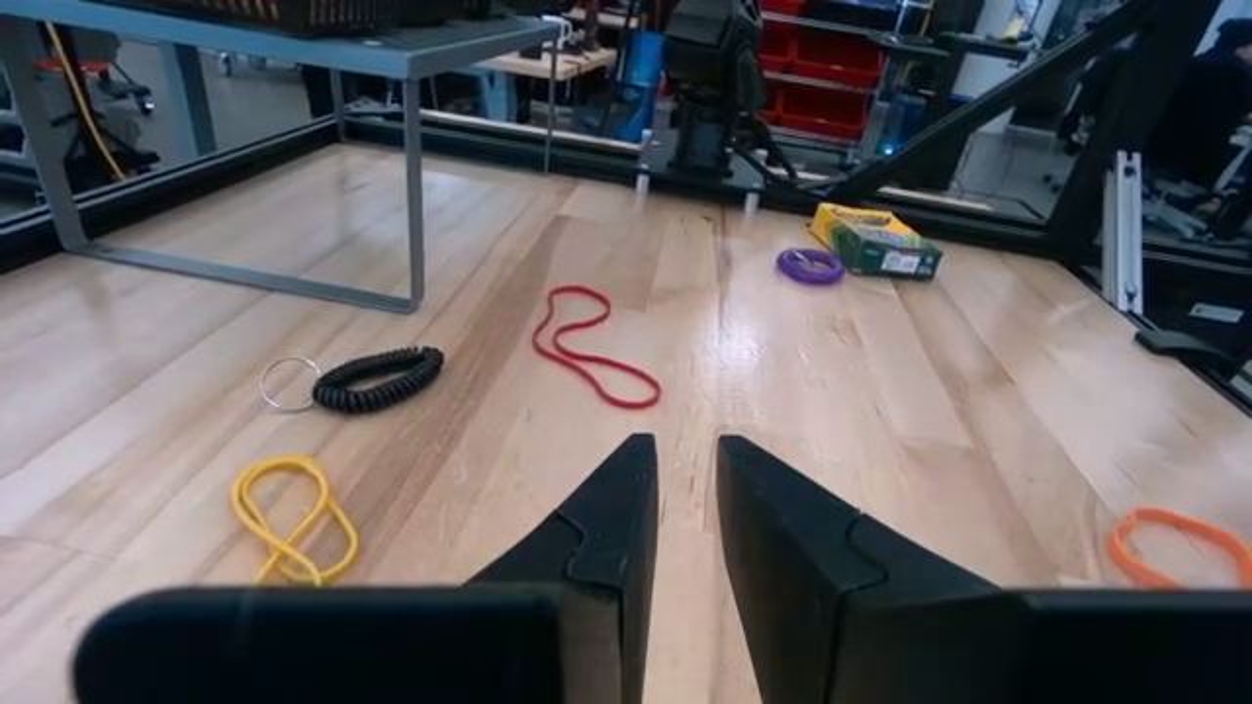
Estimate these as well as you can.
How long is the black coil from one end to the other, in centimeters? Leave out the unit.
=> 5.7
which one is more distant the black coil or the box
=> box
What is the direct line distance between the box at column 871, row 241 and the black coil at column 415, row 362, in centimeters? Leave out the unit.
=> 36.3
